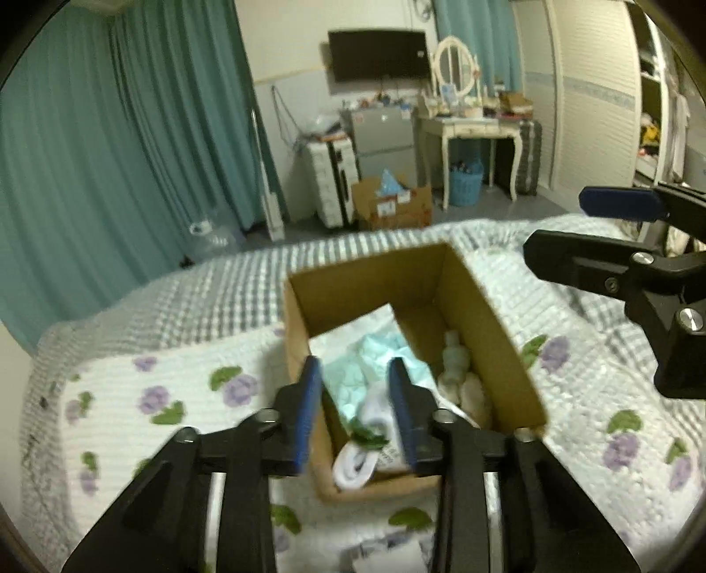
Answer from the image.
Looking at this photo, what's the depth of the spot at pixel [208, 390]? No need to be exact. ~29 cm
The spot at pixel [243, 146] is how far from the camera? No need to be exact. ~166 cm
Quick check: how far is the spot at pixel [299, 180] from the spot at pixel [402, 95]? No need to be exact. ~103 cm
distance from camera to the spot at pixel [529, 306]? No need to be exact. ~30 cm
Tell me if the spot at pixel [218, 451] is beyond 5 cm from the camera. Yes
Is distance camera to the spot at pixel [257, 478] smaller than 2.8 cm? No
